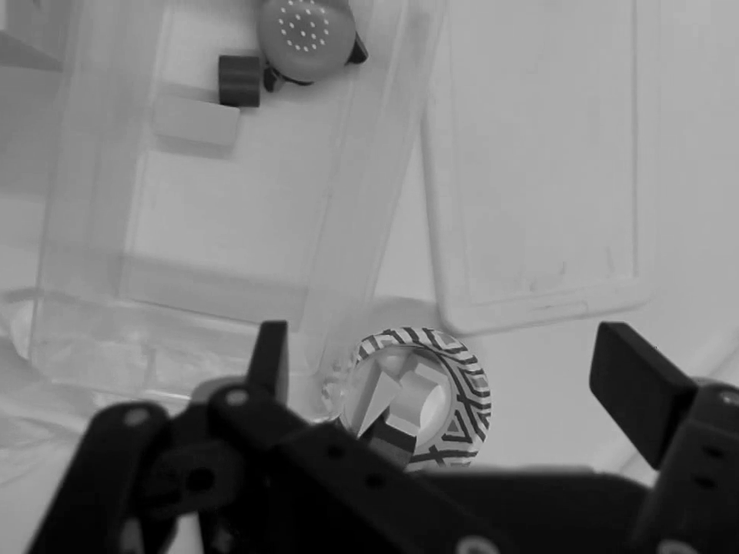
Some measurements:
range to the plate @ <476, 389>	50 centimeters
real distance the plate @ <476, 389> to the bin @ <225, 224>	26 centimeters
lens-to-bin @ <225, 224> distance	43 centimeters
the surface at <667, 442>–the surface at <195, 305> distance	37 centimeters
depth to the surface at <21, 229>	40 centimeters
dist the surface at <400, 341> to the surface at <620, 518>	36 centimeters
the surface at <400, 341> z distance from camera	45 centimeters
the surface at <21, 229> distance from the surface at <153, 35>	17 centimeters
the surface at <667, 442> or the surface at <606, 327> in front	the surface at <667, 442>
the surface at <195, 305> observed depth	44 centimeters
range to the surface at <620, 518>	9 centimeters
